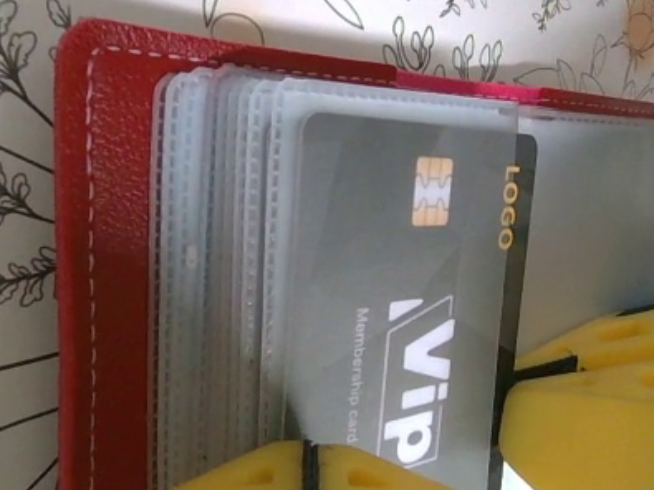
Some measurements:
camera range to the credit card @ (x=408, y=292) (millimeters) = 105
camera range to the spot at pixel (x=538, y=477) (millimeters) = 118
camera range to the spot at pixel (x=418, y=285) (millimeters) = 106
